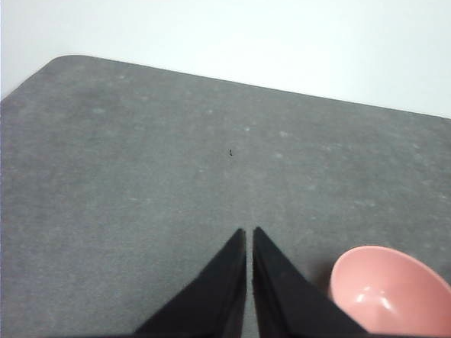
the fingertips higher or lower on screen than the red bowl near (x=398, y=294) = Higher
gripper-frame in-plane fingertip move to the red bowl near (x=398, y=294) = Right: 5.7 in, down: 6.9 in
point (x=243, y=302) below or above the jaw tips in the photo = Below
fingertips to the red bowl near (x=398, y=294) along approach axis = 6.5 in
